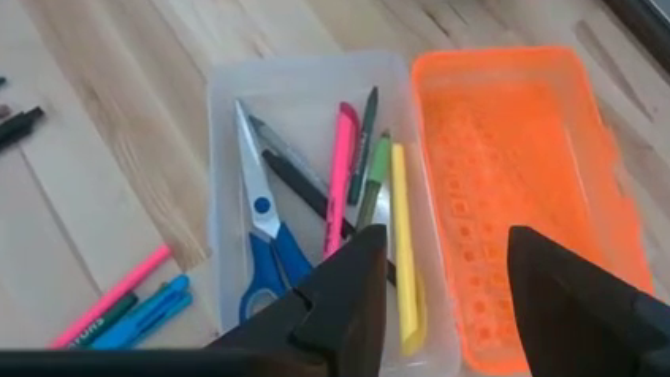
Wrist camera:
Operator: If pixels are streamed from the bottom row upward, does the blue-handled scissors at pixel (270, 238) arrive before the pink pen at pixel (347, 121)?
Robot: Yes.
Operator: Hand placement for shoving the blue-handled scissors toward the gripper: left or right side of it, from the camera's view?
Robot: Left.
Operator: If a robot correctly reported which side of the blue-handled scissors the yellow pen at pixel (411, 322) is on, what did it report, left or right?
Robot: Right.
